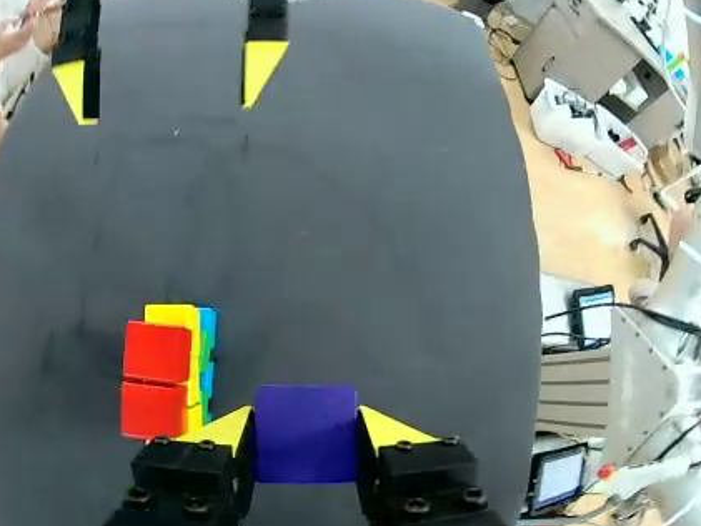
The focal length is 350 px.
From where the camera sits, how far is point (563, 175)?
1.561 meters

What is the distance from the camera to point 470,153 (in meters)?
0.393

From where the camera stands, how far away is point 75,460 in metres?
0.201

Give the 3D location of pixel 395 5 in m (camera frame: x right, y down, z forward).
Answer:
(0.090, -0.425, 0.465)

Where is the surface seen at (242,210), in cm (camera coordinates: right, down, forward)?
(-9.8, -4.9, 30.7)

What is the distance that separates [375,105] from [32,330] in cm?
43.7

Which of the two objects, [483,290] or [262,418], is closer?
[262,418]

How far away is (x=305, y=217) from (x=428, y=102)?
230 mm

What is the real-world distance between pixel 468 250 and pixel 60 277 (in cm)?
40.6

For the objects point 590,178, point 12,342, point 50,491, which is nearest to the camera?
point 50,491

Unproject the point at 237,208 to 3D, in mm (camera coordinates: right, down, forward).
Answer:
(-102, -50, 306)

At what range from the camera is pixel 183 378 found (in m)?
0.164

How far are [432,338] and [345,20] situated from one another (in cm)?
44.1

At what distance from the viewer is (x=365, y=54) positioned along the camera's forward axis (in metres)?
0.406

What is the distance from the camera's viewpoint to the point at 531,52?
1.554m

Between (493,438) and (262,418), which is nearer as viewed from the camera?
(262,418)

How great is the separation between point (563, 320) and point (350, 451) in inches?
40.39

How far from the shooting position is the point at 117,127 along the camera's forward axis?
300mm

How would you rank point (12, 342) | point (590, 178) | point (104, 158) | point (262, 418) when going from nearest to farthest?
point (262, 418)
point (12, 342)
point (104, 158)
point (590, 178)

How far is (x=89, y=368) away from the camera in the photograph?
23.1cm

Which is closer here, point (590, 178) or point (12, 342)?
point (12, 342)

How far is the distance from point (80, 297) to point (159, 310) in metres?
0.141

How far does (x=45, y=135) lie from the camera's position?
0.275m
